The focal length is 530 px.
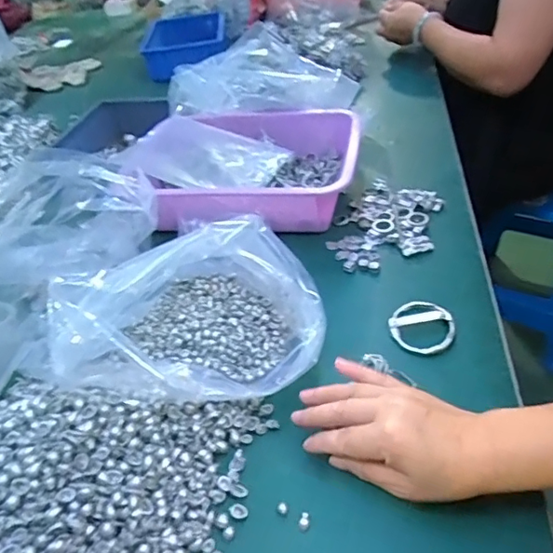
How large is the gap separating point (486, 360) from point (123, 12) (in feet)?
5.100

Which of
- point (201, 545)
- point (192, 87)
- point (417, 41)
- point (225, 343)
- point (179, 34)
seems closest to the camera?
point (201, 545)

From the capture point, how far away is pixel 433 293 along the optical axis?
22.02 inches

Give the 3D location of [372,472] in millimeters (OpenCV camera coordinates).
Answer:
(68, 138, 371)

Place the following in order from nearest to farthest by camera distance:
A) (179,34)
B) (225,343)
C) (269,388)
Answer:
1. (269,388)
2. (225,343)
3. (179,34)

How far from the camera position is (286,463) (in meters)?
0.419

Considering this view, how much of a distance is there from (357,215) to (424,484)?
382 millimetres

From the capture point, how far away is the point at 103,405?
0.420 metres

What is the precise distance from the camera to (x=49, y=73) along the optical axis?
1.240m

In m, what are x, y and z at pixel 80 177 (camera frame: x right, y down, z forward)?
(-0.228, -0.115, 0.612)

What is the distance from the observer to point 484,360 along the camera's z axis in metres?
0.481

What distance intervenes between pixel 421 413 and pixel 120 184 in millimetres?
420

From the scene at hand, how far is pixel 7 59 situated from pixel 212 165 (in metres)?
0.664

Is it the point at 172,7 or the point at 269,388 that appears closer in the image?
the point at 269,388

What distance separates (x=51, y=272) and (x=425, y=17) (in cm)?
74.9

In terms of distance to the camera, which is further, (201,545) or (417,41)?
(417,41)

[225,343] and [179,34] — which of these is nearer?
[225,343]

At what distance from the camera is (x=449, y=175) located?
0.696 m

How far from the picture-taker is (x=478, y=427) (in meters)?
0.360

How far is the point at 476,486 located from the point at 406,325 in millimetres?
184

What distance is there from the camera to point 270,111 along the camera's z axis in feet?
2.452

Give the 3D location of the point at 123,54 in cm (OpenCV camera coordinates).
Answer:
(-37.0, -53.6, 127.0)

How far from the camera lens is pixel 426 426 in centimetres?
35.5
